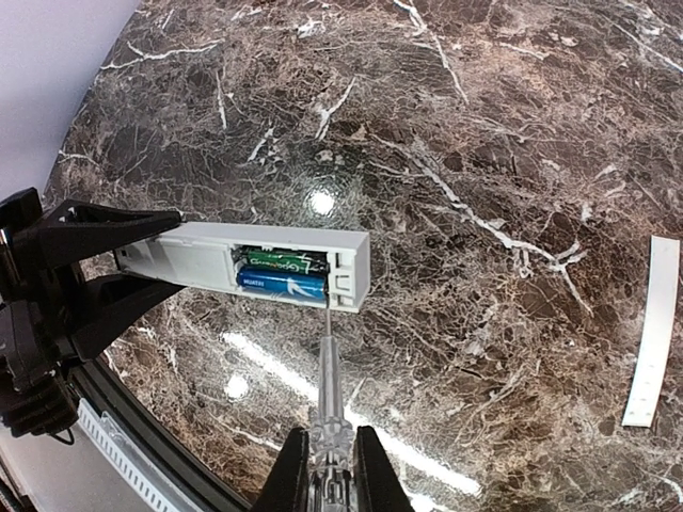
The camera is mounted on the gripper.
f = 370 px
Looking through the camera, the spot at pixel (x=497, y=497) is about 231mm away.
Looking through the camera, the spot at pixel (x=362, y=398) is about 280mm away.
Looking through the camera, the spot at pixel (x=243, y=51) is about 366mm away.
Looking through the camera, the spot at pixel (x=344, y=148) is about 309mm away.
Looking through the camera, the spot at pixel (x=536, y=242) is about 247mm away.
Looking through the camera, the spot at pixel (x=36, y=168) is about 486mm away.
